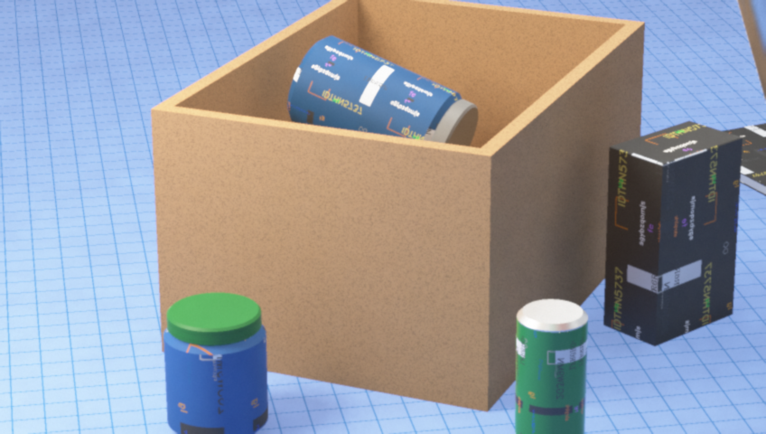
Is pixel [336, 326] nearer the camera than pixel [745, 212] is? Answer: Yes
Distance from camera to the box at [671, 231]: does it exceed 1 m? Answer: Yes
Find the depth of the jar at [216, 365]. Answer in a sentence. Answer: It's about 1.71 m away.
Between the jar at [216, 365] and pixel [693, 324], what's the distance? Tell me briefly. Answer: roughly 0.46 m
